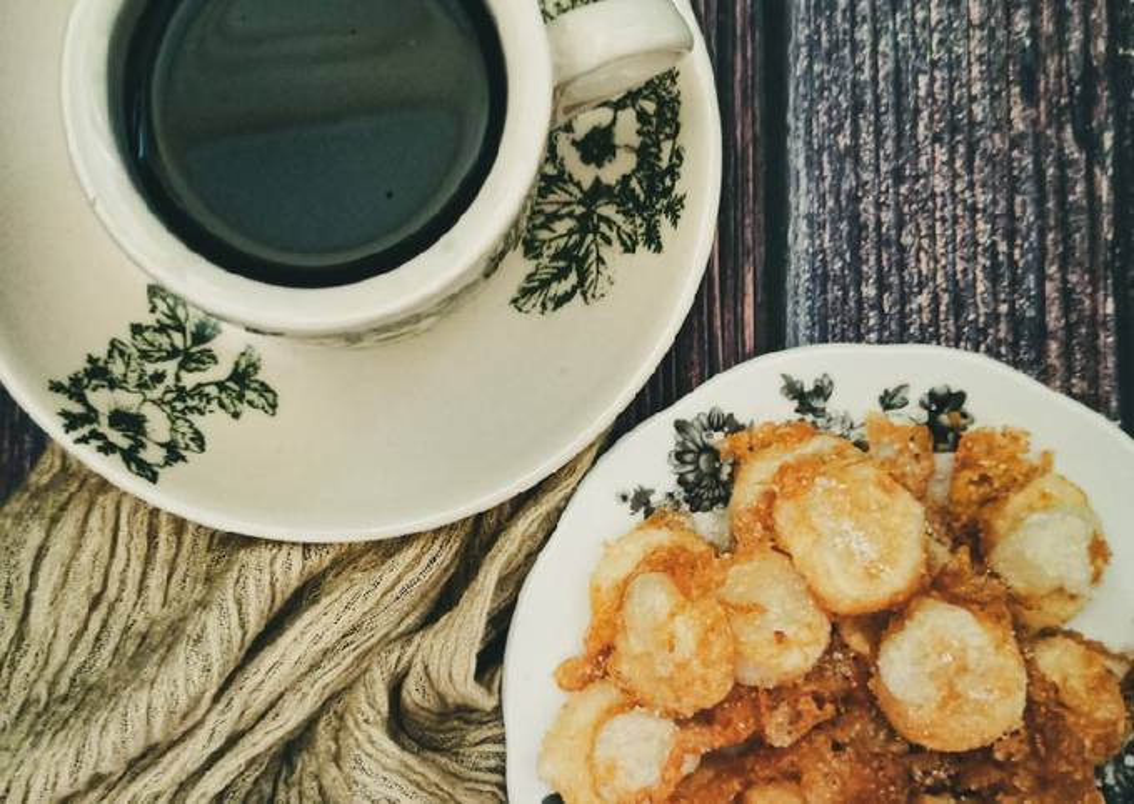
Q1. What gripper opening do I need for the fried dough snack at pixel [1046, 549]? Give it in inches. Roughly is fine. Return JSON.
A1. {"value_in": 1}

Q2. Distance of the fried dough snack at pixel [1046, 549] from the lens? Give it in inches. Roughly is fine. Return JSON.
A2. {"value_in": 13}

